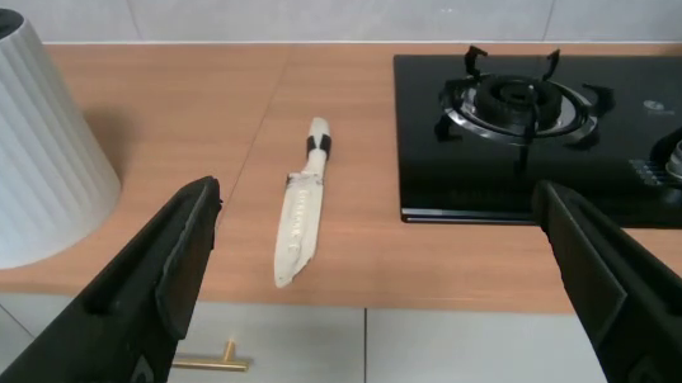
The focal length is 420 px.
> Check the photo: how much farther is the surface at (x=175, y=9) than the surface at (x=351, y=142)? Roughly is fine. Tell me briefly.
About 26 cm further away.
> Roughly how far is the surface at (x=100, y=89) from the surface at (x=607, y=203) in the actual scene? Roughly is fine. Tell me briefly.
They're about 76 cm apart.
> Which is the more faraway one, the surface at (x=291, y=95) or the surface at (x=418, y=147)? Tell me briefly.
The surface at (x=291, y=95), by depth.
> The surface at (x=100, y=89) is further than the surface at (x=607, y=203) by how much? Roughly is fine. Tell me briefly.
The gap is 25 cm.
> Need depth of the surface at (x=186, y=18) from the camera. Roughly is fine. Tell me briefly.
Its depth is about 81 cm.
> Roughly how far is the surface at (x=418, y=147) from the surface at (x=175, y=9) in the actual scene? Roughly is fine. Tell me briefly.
Approximately 58 cm.
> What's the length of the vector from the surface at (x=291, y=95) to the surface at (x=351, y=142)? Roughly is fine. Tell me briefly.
Straight line: 16 cm.
